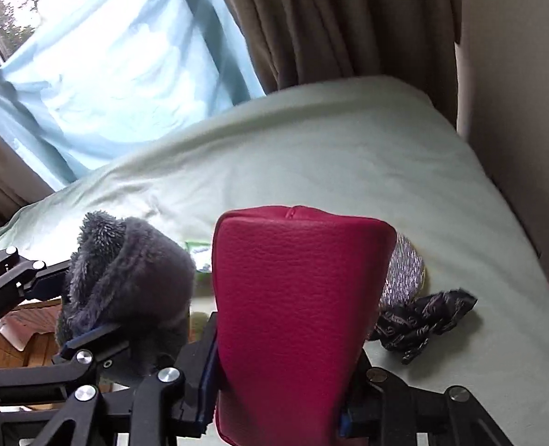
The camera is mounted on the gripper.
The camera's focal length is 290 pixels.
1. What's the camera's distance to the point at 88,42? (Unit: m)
0.704 m
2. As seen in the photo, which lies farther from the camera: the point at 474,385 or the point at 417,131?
The point at 417,131
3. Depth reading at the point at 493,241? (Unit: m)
0.258 m
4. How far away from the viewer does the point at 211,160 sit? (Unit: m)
0.584 m
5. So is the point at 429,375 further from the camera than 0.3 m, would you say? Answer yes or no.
No
